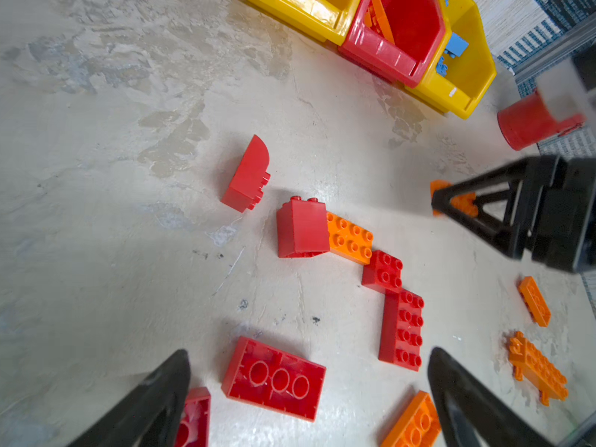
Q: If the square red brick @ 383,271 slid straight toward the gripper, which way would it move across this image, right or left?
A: left
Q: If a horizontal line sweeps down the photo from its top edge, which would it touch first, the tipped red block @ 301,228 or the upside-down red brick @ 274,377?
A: the tipped red block
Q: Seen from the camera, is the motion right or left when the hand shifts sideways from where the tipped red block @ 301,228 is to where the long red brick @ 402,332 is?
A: right
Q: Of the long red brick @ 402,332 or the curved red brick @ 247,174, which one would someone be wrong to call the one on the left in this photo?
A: the long red brick
